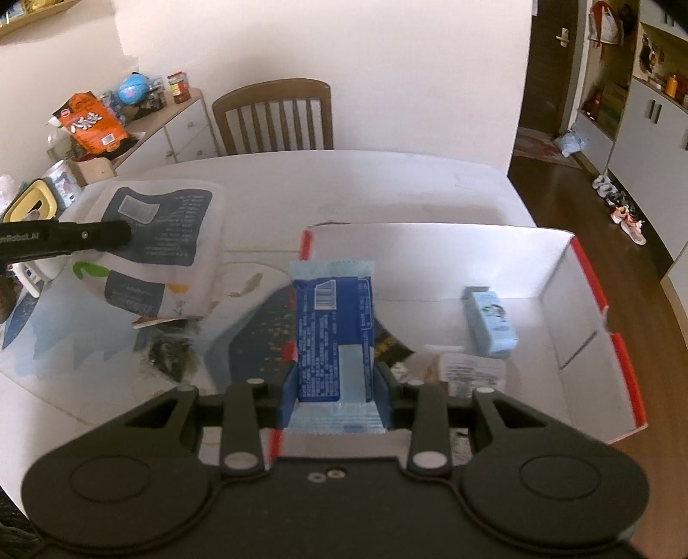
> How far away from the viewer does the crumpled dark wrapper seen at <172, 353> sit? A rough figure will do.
Approx. 30cm.
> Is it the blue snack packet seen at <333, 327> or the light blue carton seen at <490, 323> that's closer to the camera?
The blue snack packet.
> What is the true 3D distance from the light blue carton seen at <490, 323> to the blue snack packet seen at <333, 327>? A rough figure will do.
Approx. 21cm.
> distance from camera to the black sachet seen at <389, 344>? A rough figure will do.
Approx. 30cm.
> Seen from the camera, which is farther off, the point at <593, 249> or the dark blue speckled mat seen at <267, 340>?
The point at <593, 249>.
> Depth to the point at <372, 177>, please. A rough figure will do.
Approx. 49cm.
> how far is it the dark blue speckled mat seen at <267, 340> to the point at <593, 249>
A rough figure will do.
Approx. 174cm.
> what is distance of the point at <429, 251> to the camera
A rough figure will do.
Approx. 29cm.
